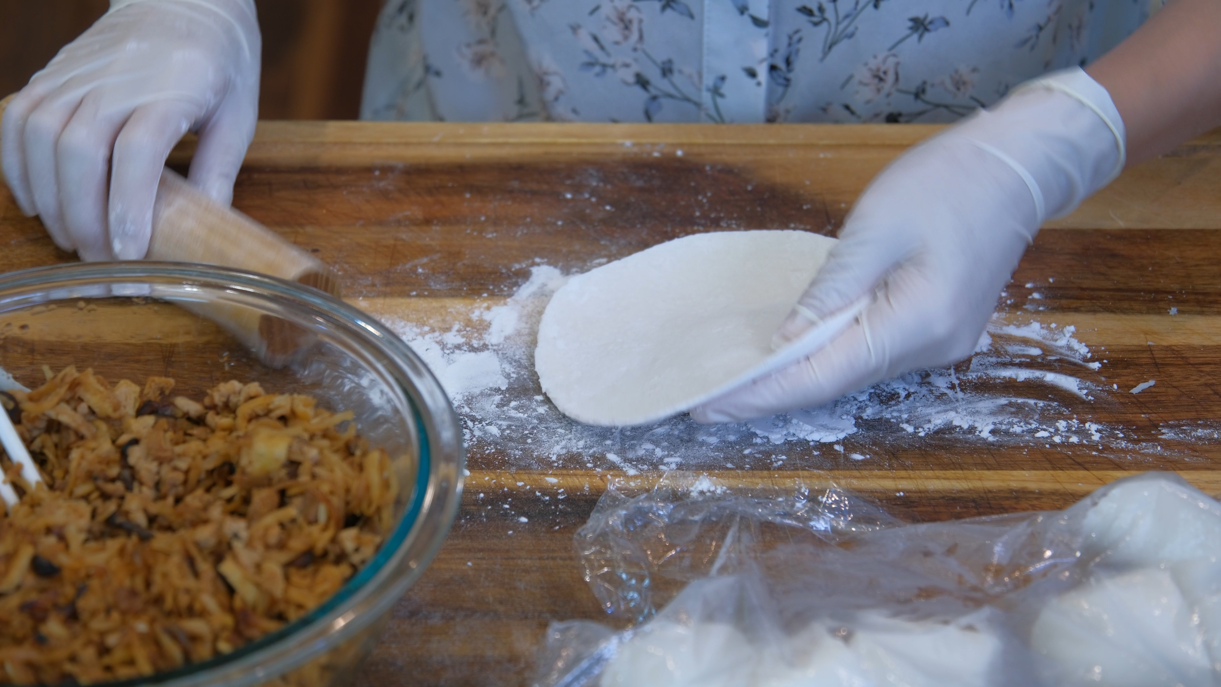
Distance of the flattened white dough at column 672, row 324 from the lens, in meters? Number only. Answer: 0.448
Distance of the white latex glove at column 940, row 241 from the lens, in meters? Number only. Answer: 0.412
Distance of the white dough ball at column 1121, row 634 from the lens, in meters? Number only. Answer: 0.325
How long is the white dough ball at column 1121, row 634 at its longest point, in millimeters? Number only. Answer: 49
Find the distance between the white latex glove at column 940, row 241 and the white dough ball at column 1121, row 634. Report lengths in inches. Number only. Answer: 5.9
